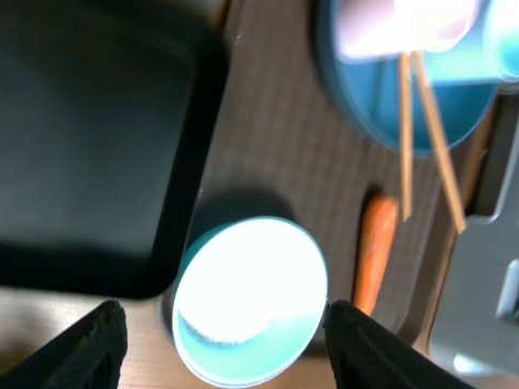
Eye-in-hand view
<question>What move in the plane normal to the approach direction makes the tool tip face the light blue cup located at (481, 58) head-on? Answer in inches. Tell me briefly.</question>
<answer>Move 8 inches to the right and 2 inches up.</answer>
<question>What move in the plane normal to the approach direction makes the tool tip face the blue plate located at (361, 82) head-on? Answer in inches. Tell me briefly.</question>
<answer>Move 5 inches to the right and 1 inch up.</answer>
<question>How far is the blue plate from where the picture was taken? Answer in inches. Tell me briefly.</question>
<answer>Approximately 12 inches.</answer>
<question>How far is the light blue cup located at (481, 58) in front of your fingers, counting only the gripper's forward direction? Answer in inches. Tell me briefly.</question>
<answer>Still 8 inches.</answer>
